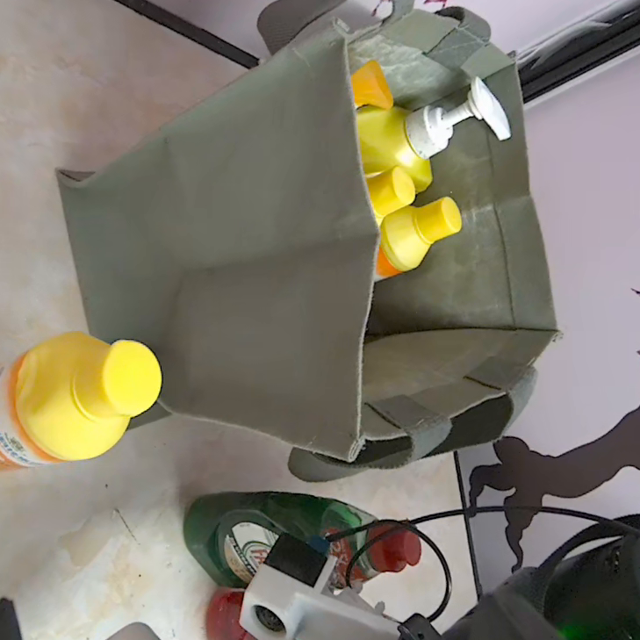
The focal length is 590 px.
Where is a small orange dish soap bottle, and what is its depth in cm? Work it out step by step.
Position in the image: (45, 409)
Edge pixels: (13, 361), (62, 461)
Size in the image = sqrt((62 - 13)^2 + (461 - 361)^2) = 111 px
True size: about 4.7 cm
Depth = focal length * true size / size in the image = 590 * 4.7 / 111 = 25.0 cm
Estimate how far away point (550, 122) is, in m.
0.866
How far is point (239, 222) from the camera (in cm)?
37.2
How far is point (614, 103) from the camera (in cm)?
80.2
